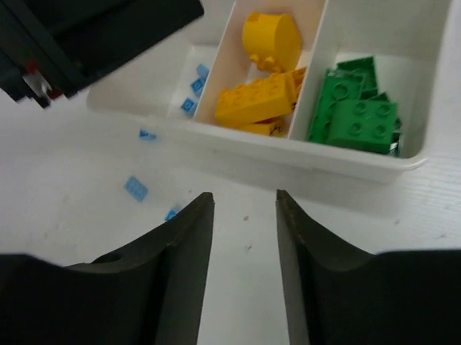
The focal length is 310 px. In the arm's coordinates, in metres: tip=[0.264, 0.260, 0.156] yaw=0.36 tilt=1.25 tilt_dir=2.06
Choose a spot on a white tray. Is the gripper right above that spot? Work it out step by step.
White tray: at (389, 13)
Where the gripper would land: (310, 230)
Offset right in the picture ≈ 0.087 m
Offset up in the picture ≈ 0.153 m
Picture right, in the arm's axes = (cos(yaw), sin(yaw)) = (cos(0.36), sin(0.36)) = (0.936, 0.352)
Picture up, in the arm's axes = (-sin(yaw), cos(yaw)) = (-0.352, 0.936)
Move = offset right · picture right + offset up · picture up = 0.087 · (0.936, 0.352) + 0.153 · (-0.352, 0.936) = (0.028, 0.174) m
Goal = tip + move = (0.264, 0.260) + (0.028, 0.174) = (0.292, 0.434) m
Length of the move = √(0.028² + 0.174²) = 0.176 m
Lined up (within 0.02 m)? 0.176 ≥ 0.02, so no
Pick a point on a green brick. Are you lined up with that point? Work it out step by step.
Green brick: at (362, 125)
Where the gripper would land: (310, 230)
Offset right in the picture ≈ 0.054 m
Offset up in the picture ≈ 0.062 m
Picture right, in the arm's axes = (cos(yaw), sin(yaw)) = (cos(0.36), sin(0.36)) = (0.936, 0.352)
Picture up, in the arm's axes = (-sin(yaw), cos(yaw)) = (-0.352, 0.936)
Move = offset right · picture right + offset up · picture up = 0.054 · (0.936, 0.352) + 0.062 · (-0.352, 0.936) = (0.029, 0.077) m
Goal = tip + move = (0.264, 0.260) + (0.029, 0.077) = (0.293, 0.337) m
Length of the move = √(0.029² + 0.077²) = 0.082 m
Lined up (within 0.02 m)? 0.082 ≥ 0.02, so no
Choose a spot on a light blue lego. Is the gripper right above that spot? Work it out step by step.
Light blue lego: at (201, 70)
Where the gripper would land: (310, 230)
Offset right in the picture ≈ -0.100 m
Offset up in the picture ≈ 0.173 m
Picture right, in the arm's axes = (cos(yaw), sin(yaw)) = (cos(0.36), sin(0.36)) = (0.936, 0.352)
Picture up, in the arm's axes = (-sin(yaw), cos(yaw)) = (-0.352, 0.936)
Move = offset right · picture right + offset up · picture up = -0.100 · (0.936, 0.352) + 0.173 · (-0.352, 0.936) = (-0.154, 0.127) m
Goal = tip + move = (0.264, 0.260) + (-0.154, 0.127) = (0.110, 0.387) m
Length of the move = √((-0.154)² + 0.127²) = 0.200 m
Lined up (within 0.02 m)? 0.200 ≥ 0.02, so no
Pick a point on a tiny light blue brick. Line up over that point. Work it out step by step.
Tiny light blue brick: at (135, 187)
Where the gripper would land: (310, 230)
Offset right in the picture ≈ -0.194 m
Offset up in the picture ≈ 0.058 m
Picture right, in the arm's axes = (cos(yaw), sin(yaw)) = (cos(0.36), sin(0.36)) = (0.936, 0.352)
Picture up, in the arm's axes = (-sin(yaw), cos(yaw)) = (-0.352, 0.936)
Move = offset right · picture right + offset up · picture up = -0.194 · (0.936, 0.352) + 0.058 · (-0.352, 0.936) = (-0.202, -0.014) m
Goal = tip + move = (0.264, 0.260) + (-0.202, -0.014) = (0.062, 0.246) m
Length of the move = √((-0.202)² + (-0.014)²) = 0.202 m
Lined up before moving (within 0.02 m)? 0.202 ≥ 0.02, so no
